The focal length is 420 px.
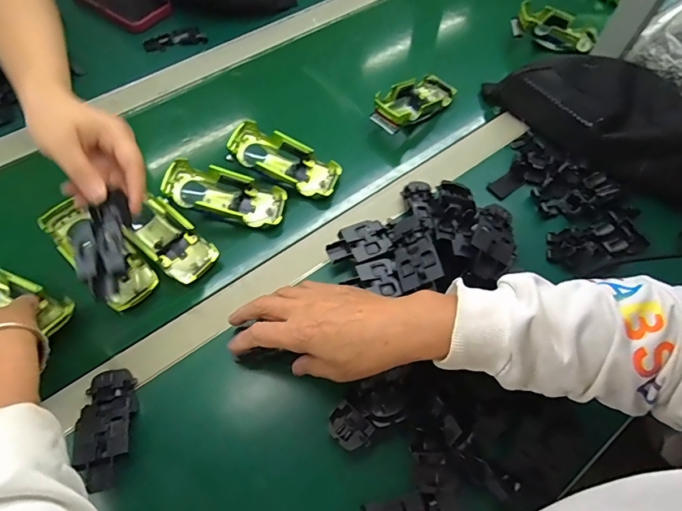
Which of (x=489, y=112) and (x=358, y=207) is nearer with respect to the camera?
(x=358, y=207)

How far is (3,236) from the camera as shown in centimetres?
67.8

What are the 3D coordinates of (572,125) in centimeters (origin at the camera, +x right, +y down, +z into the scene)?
(28.4, -15.9, 51.3)

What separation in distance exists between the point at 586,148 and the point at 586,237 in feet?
0.42

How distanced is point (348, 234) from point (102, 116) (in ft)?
0.83

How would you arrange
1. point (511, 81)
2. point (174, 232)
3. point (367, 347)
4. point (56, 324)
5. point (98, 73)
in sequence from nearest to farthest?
1. point (367, 347)
2. point (56, 324)
3. point (174, 232)
4. point (511, 81)
5. point (98, 73)

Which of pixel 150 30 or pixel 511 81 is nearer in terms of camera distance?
pixel 511 81

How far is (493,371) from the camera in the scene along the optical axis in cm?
32.2

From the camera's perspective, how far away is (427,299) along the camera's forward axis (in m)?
0.33

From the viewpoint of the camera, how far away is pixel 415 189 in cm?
48.5

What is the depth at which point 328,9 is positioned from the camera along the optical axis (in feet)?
2.26

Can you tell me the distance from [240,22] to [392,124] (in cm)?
32.1

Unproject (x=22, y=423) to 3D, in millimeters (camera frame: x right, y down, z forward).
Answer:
(-201, 106, 265)

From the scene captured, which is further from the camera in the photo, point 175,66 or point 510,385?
point 175,66

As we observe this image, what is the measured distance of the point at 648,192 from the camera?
0.50 meters

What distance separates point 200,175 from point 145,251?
11.1cm

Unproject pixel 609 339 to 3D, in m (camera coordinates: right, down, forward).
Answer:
(0.184, 0.058, 0.287)

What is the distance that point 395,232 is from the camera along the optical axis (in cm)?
45.5

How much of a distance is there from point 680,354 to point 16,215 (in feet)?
2.85

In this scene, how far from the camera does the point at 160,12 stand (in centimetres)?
64.9

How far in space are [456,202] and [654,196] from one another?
0.823ft

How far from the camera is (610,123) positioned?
498 mm

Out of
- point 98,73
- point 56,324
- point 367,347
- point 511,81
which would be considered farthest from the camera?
point 98,73
